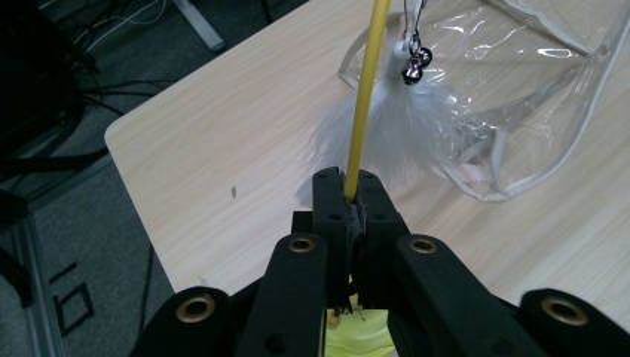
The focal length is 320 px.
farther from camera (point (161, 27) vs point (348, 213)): point (161, 27)
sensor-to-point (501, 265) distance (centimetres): 31.2
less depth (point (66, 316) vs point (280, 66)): point (280, 66)
